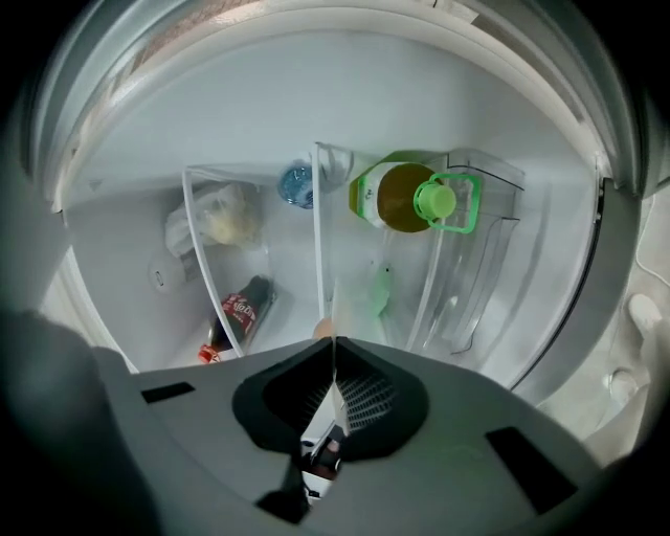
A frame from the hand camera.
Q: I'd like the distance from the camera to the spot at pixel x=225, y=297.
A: Around 373 mm.
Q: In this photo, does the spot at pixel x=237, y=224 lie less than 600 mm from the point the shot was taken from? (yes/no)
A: Yes.
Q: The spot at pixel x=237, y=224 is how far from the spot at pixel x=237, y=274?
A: Around 286 mm.
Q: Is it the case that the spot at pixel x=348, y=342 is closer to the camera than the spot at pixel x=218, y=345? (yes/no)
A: Yes.
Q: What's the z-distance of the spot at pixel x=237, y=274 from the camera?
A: Around 530 mm.
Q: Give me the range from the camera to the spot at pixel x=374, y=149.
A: Around 178 mm.
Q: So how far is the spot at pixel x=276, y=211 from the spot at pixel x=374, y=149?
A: Around 361 mm.
